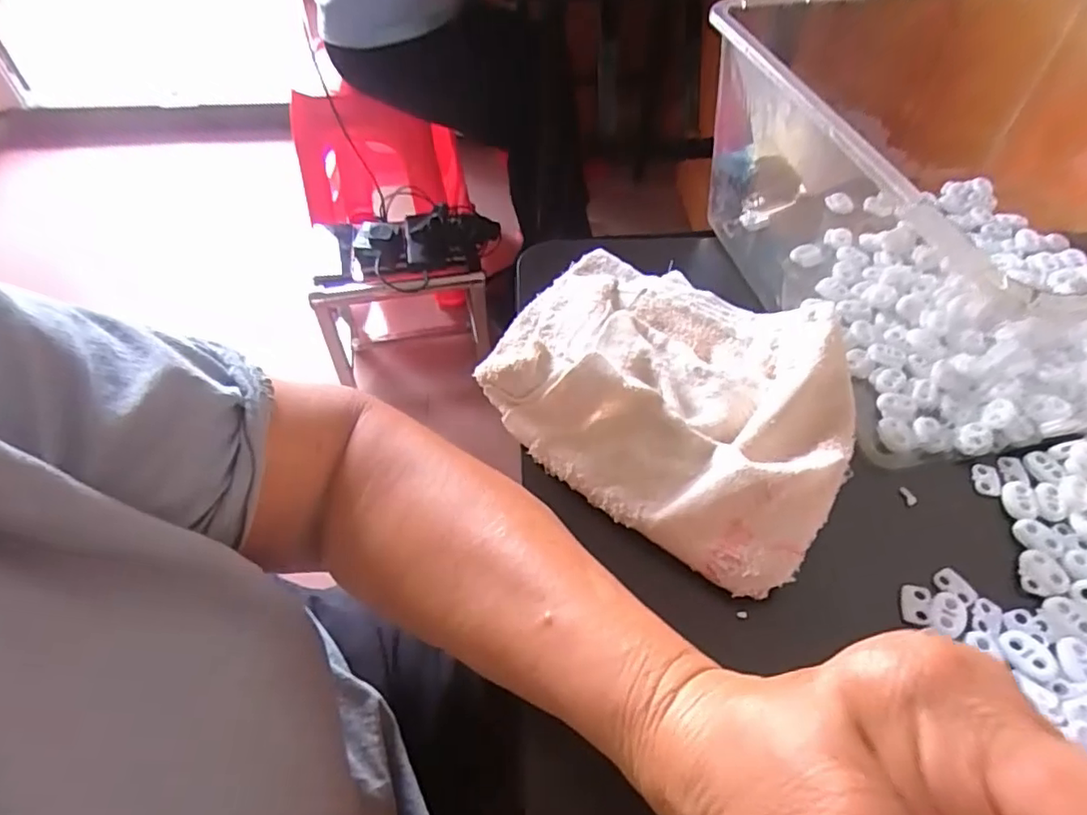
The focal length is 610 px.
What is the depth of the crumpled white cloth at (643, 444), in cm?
34.5
